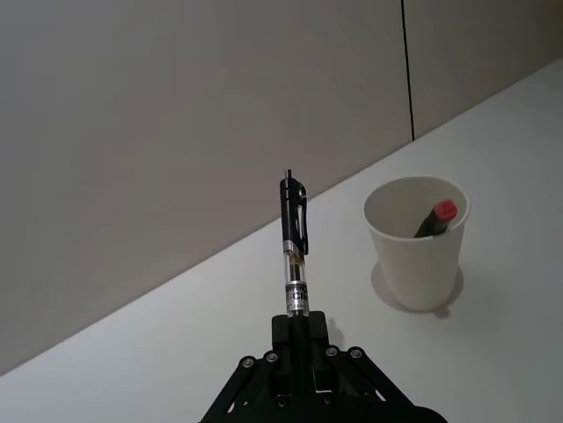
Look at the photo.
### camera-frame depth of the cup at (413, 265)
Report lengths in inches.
Around 11.8 inches.

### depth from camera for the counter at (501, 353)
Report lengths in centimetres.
I'd say 29.1 centimetres.

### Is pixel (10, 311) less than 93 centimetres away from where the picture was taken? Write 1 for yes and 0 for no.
1

